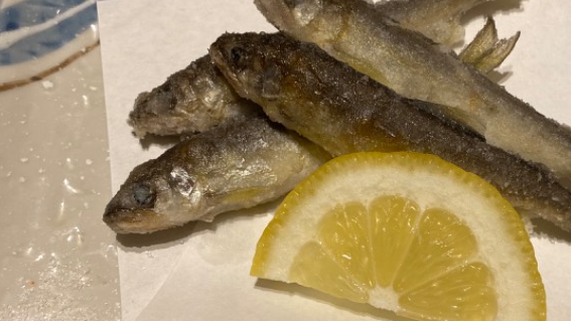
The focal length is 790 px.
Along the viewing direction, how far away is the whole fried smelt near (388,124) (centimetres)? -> 16.4 centimetres
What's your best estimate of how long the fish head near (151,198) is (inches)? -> 0.8 inches
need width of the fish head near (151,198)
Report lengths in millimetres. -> 14 millimetres
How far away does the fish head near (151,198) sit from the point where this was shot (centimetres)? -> 16.5 centimetres
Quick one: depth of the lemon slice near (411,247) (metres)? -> 0.159 metres
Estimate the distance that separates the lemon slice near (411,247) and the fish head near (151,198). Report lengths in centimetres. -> 5.5 centimetres
